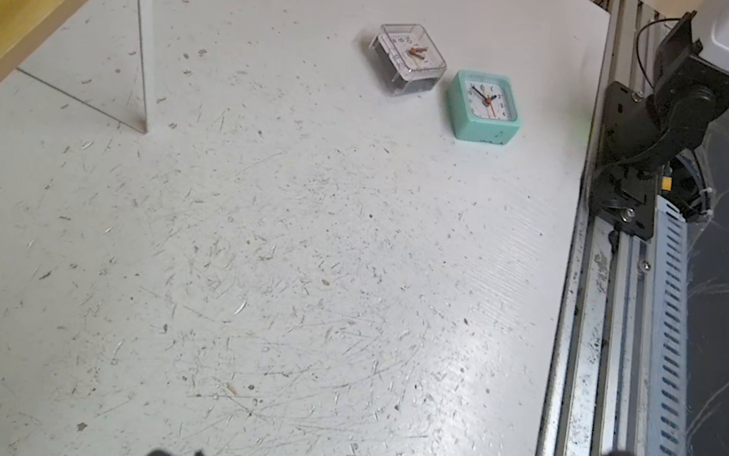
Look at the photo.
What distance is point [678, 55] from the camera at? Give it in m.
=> Its depth is about 0.419m.
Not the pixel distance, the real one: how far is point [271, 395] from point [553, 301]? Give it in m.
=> Roughly 0.247m.
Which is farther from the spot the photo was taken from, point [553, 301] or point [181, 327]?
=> It's point [553, 301].
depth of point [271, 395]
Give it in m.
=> Point [271, 395] sits about 0.341m away.
